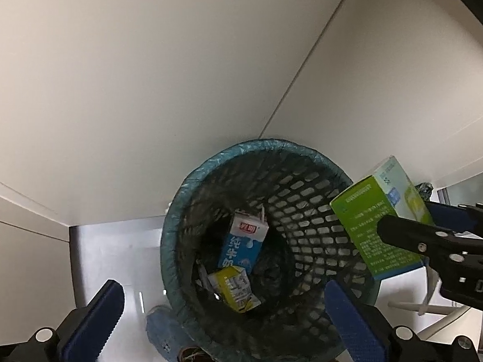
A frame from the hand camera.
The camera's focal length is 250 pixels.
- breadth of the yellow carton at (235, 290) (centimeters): 6.3
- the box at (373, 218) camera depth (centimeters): 14.9
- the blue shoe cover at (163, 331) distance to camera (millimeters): 658
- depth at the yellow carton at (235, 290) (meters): 0.448
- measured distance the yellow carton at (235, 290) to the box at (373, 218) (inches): 13.3
